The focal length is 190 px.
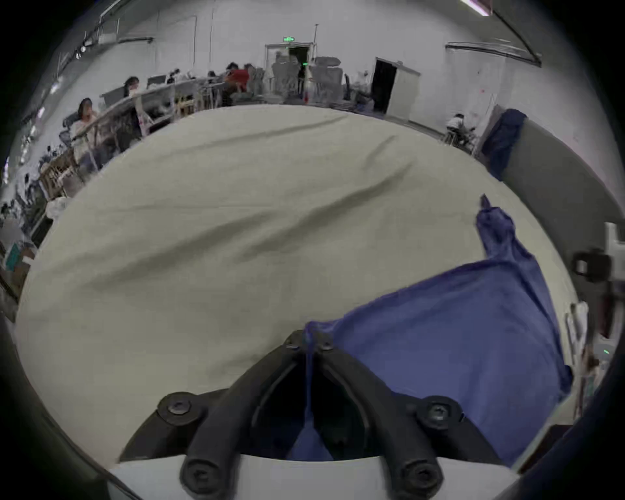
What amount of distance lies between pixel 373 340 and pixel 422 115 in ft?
27.010

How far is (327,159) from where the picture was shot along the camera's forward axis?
33.0 centimetres

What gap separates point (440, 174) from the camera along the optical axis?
42.7 cm

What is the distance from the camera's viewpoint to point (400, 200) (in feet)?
0.905

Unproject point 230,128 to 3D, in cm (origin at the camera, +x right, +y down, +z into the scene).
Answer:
(-24.4, -36.6, 43.9)

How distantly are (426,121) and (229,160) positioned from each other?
27.115 feet

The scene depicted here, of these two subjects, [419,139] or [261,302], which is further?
[419,139]

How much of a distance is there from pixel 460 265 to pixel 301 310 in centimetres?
22.4

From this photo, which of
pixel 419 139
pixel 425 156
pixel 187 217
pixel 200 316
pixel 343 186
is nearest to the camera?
pixel 200 316

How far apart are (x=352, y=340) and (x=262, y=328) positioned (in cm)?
7.2

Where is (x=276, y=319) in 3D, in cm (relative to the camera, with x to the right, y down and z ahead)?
(-2.8, 5.4, 13.6)

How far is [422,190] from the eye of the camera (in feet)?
1.055

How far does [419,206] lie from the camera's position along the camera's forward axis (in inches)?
10.86

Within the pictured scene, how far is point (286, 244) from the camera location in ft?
0.602

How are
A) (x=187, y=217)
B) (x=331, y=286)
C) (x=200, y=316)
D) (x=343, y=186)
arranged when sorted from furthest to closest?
1. (x=343, y=186)
2. (x=187, y=217)
3. (x=331, y=286)
4. (x=200, y=316)

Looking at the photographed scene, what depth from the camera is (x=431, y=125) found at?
5225 mm

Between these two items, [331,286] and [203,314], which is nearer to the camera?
[203,314]

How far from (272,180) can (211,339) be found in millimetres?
219

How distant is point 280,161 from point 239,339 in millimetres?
284

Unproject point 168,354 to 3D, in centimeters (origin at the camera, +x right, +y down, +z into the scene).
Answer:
(-11.1, 8.0, 10.0)

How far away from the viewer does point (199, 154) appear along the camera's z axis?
300 millimetres

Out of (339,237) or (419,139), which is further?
(419,139)

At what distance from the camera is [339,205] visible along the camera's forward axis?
236 millimetres
